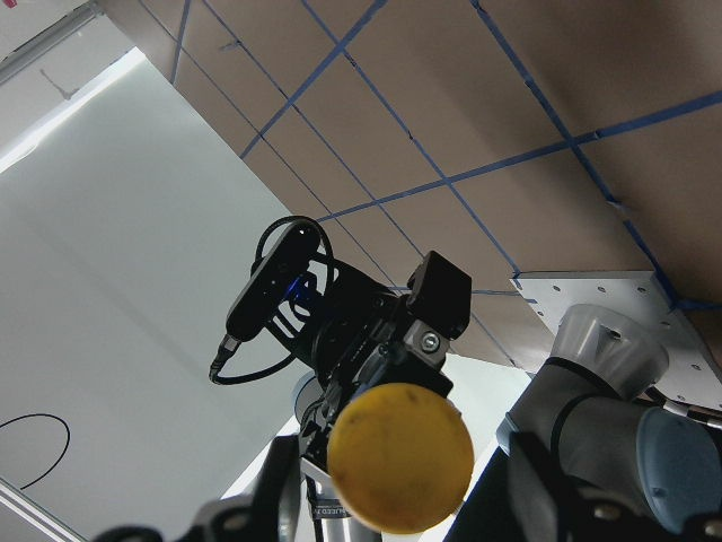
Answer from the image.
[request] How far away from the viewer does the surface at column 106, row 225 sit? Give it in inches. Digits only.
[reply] 83.0
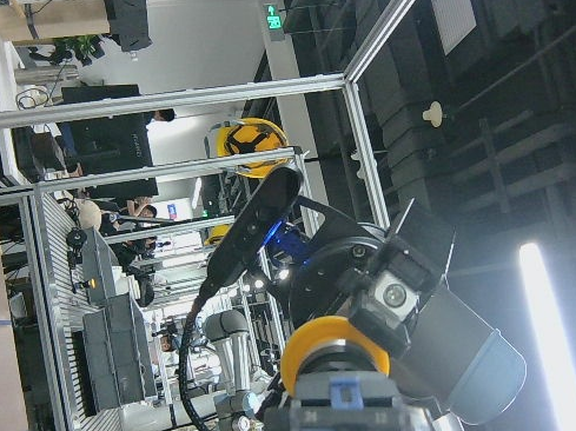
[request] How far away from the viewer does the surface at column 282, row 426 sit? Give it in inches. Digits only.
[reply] 5.3
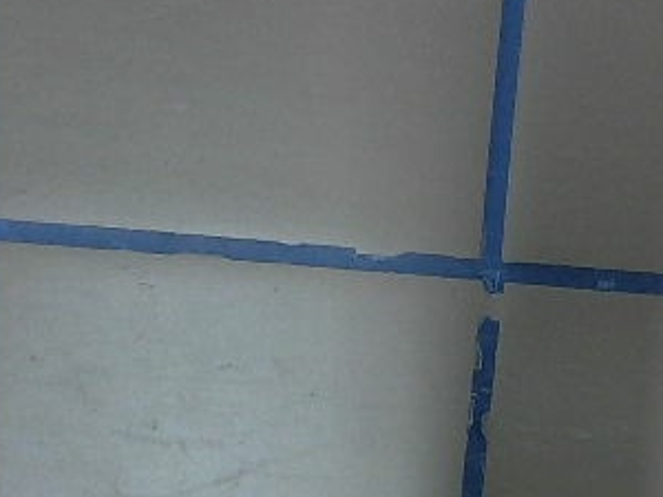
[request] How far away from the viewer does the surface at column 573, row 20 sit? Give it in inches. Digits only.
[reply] 18.0
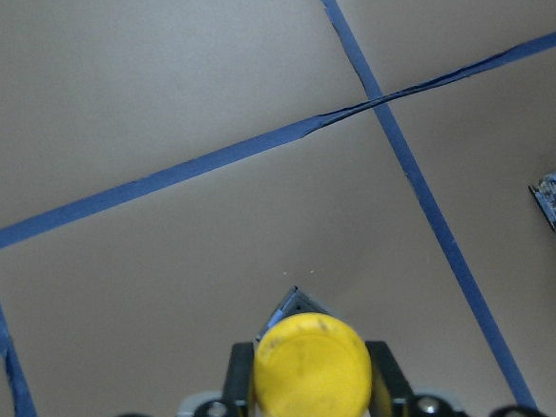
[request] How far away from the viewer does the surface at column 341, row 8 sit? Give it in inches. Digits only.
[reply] 11.2
